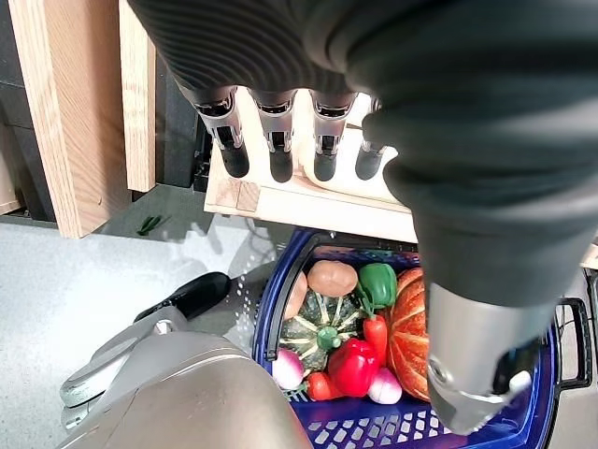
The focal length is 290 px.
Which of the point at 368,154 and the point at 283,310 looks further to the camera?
the point at 283,310

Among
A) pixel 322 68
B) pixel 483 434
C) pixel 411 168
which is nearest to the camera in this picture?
pixel 411 168

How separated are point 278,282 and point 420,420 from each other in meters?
0.349

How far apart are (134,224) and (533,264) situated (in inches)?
28.57

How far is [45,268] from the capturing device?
1.957 ft

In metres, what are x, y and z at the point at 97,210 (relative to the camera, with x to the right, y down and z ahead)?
(-0.174, -0.026, 0.248)

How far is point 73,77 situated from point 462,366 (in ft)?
0.845

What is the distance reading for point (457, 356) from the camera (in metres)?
0.063

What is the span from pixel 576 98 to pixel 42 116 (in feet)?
0.834

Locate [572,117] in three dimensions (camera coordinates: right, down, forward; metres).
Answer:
(0.035, -0.016, 0.038)

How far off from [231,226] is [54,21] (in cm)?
54.1

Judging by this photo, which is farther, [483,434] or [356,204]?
[483,434]

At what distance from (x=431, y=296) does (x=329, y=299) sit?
1.610 ft

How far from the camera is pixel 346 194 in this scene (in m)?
0.300

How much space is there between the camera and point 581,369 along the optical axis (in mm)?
466

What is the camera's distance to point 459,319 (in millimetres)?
59

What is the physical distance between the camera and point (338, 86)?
0.087m

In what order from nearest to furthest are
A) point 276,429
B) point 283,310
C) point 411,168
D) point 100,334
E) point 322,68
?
point 411,168
point 322,68
point 276,429
point 283,310
point 100,334

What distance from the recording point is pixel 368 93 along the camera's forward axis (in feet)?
0.201

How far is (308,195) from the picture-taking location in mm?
284

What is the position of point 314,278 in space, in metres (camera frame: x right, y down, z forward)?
(0.016, 0.061, 0.497)

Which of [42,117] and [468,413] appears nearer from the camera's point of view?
[468,413]

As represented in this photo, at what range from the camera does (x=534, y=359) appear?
62 millimetres
